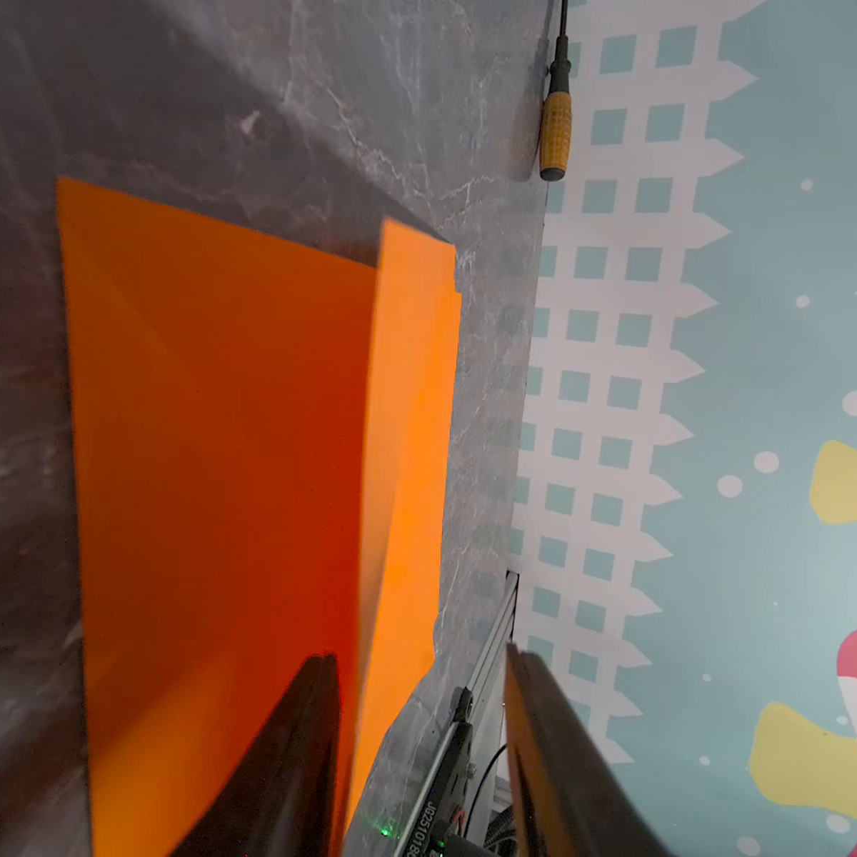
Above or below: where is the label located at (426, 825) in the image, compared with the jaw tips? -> below
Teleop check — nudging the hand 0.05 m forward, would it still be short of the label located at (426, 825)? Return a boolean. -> true
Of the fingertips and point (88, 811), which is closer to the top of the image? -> the fingertips
